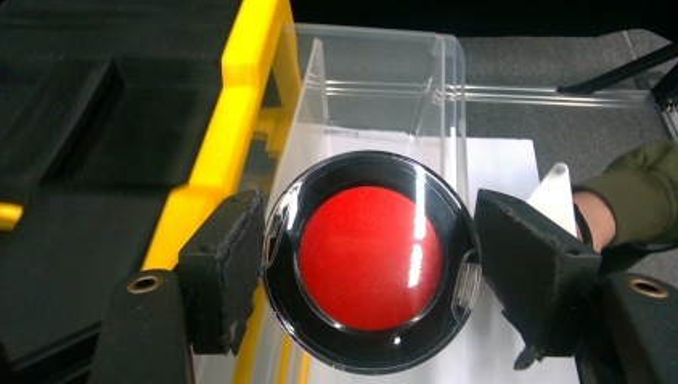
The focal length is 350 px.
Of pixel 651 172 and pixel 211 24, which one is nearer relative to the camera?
pixel 211 24

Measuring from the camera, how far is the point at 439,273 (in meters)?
0.083

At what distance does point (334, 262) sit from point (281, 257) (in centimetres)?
1.3

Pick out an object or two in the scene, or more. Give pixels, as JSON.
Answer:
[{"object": "open drawer", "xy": [376, 87]}]

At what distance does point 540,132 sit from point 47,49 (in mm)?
1426

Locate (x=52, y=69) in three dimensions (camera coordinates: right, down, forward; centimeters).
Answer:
(-13.1, -5.6, 15.7)

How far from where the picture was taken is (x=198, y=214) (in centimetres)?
12.5

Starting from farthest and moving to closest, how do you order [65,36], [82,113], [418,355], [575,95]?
1. [575,95]
2. [65,36]
3. [82,113]
4. [418,355]

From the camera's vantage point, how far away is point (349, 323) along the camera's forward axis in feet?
0.269

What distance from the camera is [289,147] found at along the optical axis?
16.4 centimetres

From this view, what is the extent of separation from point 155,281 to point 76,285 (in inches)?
2.99

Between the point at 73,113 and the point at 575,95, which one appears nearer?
the point at 73,113

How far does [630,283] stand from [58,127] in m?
0.191

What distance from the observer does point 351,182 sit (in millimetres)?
86

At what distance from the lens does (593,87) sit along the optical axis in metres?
1.301

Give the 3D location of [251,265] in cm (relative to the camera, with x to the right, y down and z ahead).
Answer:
(-2.0, 1.7, 8.0)

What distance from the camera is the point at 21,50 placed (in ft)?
0.536

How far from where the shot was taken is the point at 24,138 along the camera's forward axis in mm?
140
